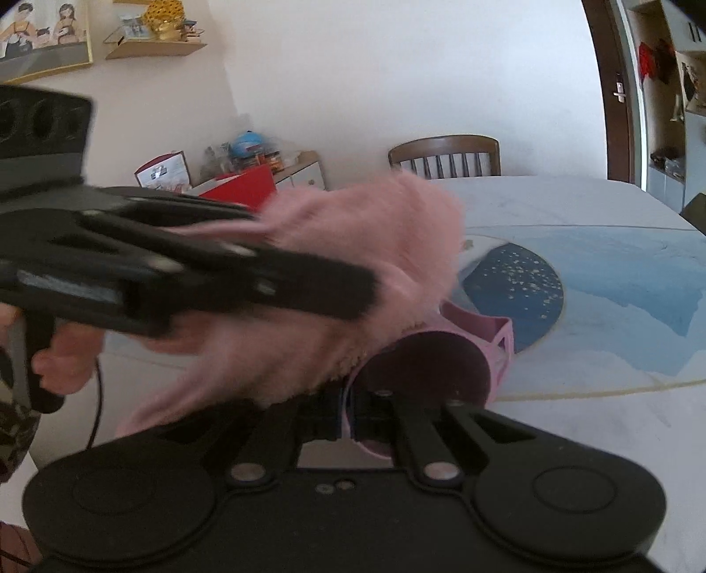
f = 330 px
depth check: pixel <199, 240> vs pixel <411, 53>, which is farther
pixel <411, 53>

At what distance from the camera does pixel <404, 41> appear, in centimeters?
97.5 cm

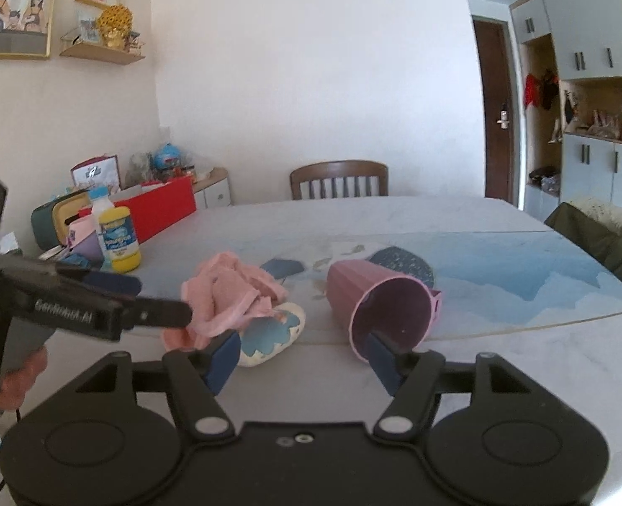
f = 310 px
depth check: pixel <554, 297> vs pixel <109, 167>, which is farther
pixel <109, 167>

At what distance from the camera does the red box at <161, 212> appear, in centimeters?
71.9 cm

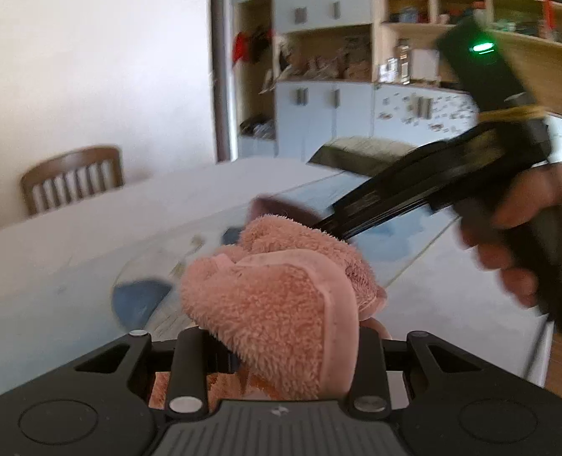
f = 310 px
depth check: pixel <212, 189> vs the pink fluffy towel at <278, 314>, which is farther
pixel <212, 189>

At what distance from the camera does pixel <273, 106> appear, in centimeters?
296.6 cm

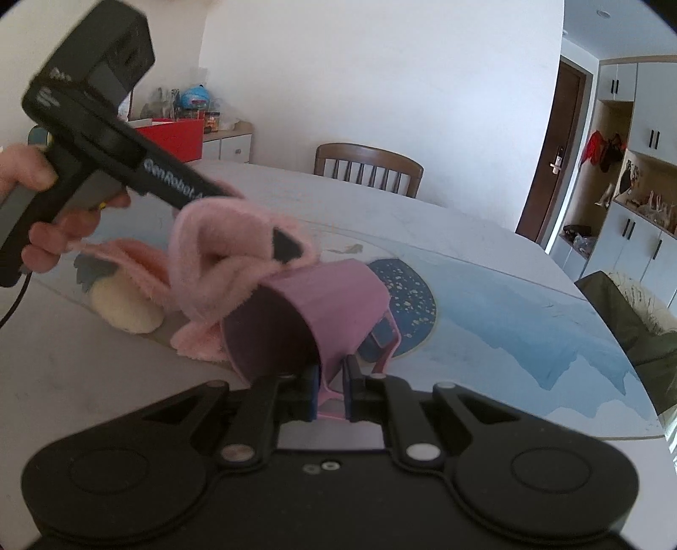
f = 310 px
depth check: the table at <487, 237> vs pixel <302, 90>, which is farther
pixel <302, 90>

At what distance from the camera does pixel <209, 158> appear, in centimeters?
100.6 cm

